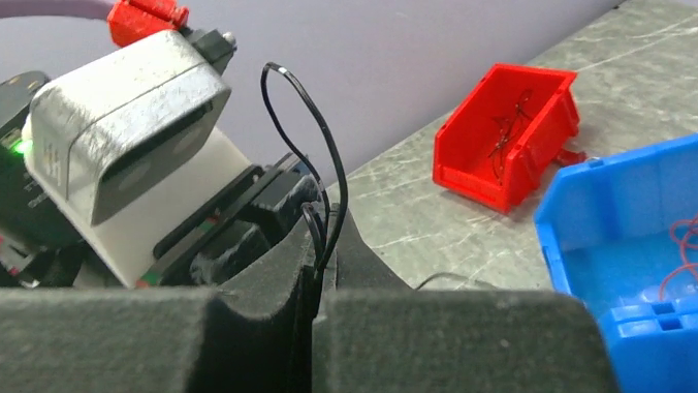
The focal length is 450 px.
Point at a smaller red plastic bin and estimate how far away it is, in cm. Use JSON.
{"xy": [503, 135], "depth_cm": 61.2}
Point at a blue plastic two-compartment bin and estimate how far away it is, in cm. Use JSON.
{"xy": [692, 340], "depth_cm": 28.4}
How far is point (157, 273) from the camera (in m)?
0.136
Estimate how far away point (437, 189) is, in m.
0.626
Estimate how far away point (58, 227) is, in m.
0.175
